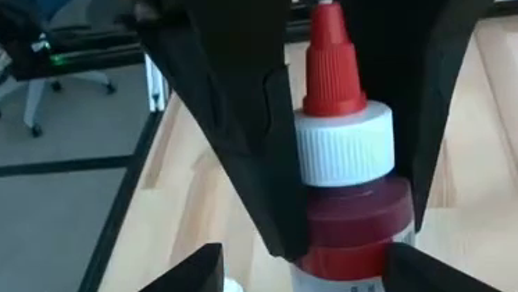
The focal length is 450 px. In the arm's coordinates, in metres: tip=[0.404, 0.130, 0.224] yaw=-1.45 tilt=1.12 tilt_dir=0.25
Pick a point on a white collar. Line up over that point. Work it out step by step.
White collar: pixel (346, 149)
Going straight down, the gripper lands at: (320, 281)
Gap right in the picture ≈ 0.012 m
Gap up in the picture ≈ 0.017 m
Picture right, in the arm's axes = (cos(yaw), sin(yaw)) = (cos(-1.45), sin(-1.45)) = (0.121, -0.993)
Picture up, in the arm's axes = (-sin(yaw), cos(yaw)) = (0.993, 0.121)
Move = gap right × picture right + gap up × picture up = 0.012 × (0.121, -0.993) + 0.017 × (0.993, 0.121) = (0.018, -0.010) m
New position = tip + move = (0.404, 0.130) + (0.018, -0.010) = (0.422, 0.120) m
Length of the move = √(0.018² + (-0.010)²) = 0.021 m
Lined up to begin with (within 0.02 m)? 0.021 ≥ 0.02, so no
